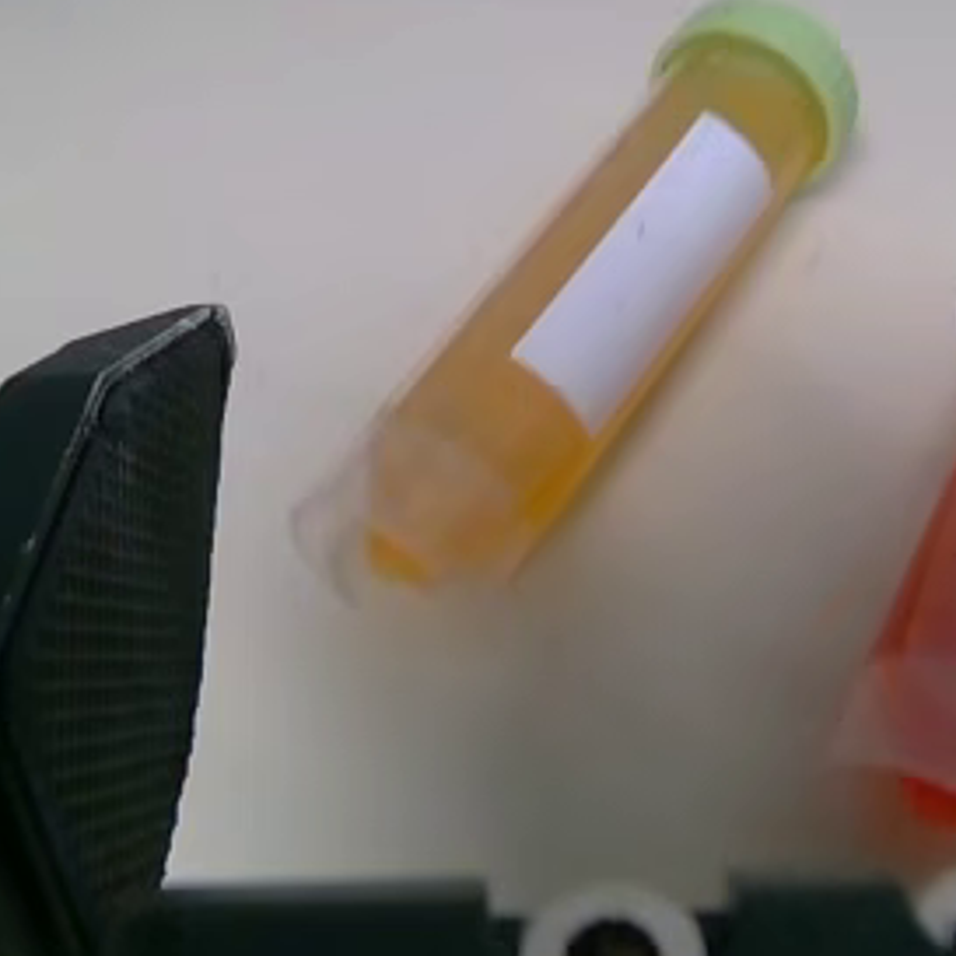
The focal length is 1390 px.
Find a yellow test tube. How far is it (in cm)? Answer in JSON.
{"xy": [485, 449], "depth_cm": 17.0}
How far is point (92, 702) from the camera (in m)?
0.07
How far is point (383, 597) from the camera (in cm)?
16.9
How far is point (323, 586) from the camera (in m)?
0.17
